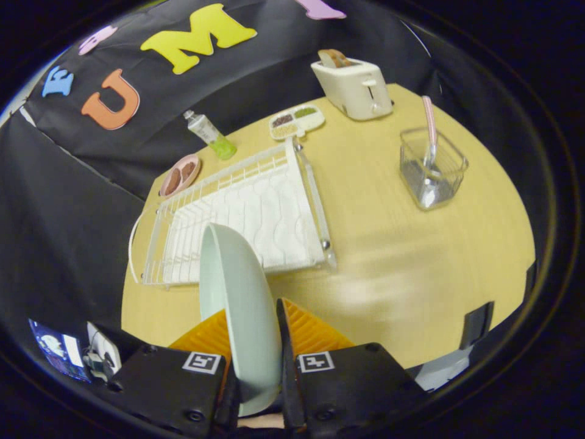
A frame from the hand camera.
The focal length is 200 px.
> Could you figure out which of the small bottle @ <209, 135> and the pink dish @ <180, 175> is farther away?
the pink dish
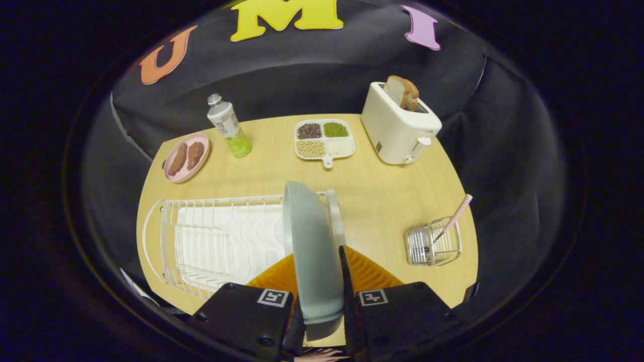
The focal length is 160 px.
> Could you figure out which of the pale grey-green plate @ <312, 246> and the white toaster @ <397, 125> is farther away?
the white toaster
